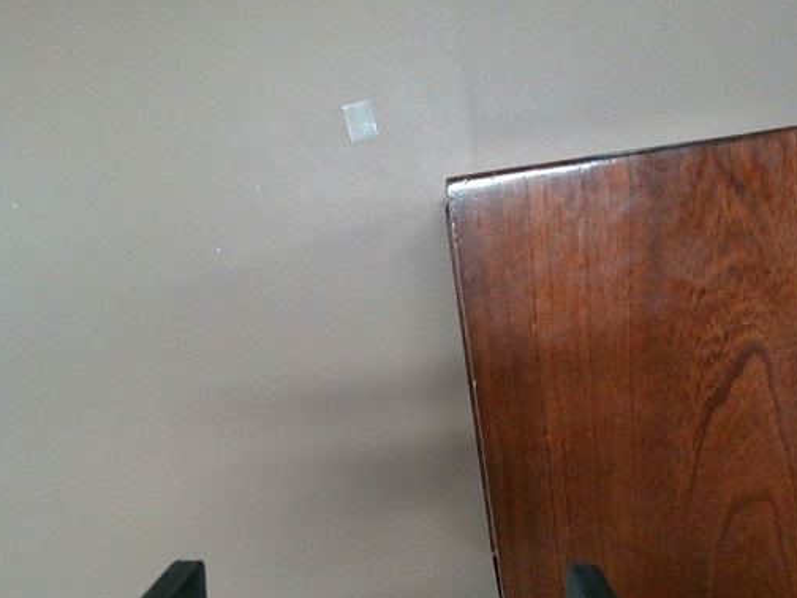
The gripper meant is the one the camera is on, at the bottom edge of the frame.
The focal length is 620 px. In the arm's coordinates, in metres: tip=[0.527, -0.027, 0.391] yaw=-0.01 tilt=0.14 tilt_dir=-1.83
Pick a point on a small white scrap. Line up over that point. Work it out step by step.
Small white scrap: at (359, 119)
Spot straight below the gripper: (422, 329)
Error right in the picture ≈ -0.050 m
Error up in the picture ≈ 0.181 m
Picture right, in the arm's axes = (cos(yaw), sin(yaw)) = (cos(-0.01), sin(-0.01)) = (1.000, -0.010)
Picture up, in the arm's axes = (-sin(yaw), cos(yaw)) = (0.010, 1.000)
Move = error right × picture right + error up × picture up = -0.050 × (1.000, -0.010) + 0.181 × (0.010, 1.000) = (-0.048, 0.181) m
Goal = tip + move = (0.527, -0.027) + (-0.048, 0.181) = (0.479, 0.154) m
Distance to move = √((-0.048)² + 0.181²) = 0.187 m
Lined up before the move (within 0.02 m)? 0.187 ≥ 0.02, so no
